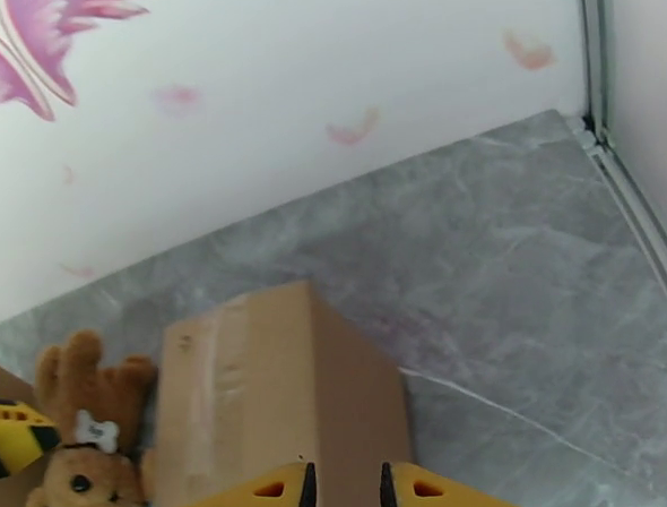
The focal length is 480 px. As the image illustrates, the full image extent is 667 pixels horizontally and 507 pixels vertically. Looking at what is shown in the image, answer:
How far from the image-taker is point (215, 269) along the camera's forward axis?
0.610 meters

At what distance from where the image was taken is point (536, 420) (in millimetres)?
359

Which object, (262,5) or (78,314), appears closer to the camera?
(262,5)

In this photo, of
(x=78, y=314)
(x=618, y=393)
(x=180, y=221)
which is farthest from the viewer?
(x=78, y=314)

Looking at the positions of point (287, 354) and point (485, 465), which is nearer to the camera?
point (287, 354)

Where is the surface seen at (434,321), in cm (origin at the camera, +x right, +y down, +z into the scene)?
(9.7, 6.6, 45.1)

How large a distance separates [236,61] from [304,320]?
30.9 cm

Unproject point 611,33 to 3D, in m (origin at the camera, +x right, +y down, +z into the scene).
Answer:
(0.307, -0.242, 0.417)

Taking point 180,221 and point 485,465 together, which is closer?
point 485,465

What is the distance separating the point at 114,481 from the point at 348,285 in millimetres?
328

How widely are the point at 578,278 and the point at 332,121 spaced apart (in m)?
0.317

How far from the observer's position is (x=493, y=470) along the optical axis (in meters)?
0.350

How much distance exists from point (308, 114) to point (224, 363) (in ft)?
1.066

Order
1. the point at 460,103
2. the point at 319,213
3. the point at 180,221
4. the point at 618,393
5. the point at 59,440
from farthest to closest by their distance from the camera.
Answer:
1. the point at 180,221
2. the point at 319,213
3. the point at 460,103
4. the point at 618,393
5. the point at 59,440

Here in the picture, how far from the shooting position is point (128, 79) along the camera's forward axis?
46.1 cm

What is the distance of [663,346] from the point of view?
0.340 m

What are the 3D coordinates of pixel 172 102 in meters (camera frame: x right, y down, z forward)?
(-0.180, -0.166, 0.492)

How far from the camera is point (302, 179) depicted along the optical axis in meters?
0.597

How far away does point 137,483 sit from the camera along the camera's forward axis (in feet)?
1.408

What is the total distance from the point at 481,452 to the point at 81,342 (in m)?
0.411

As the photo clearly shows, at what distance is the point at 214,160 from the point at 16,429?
0.396m

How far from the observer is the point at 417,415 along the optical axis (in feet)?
1.328

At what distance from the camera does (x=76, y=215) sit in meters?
0.603
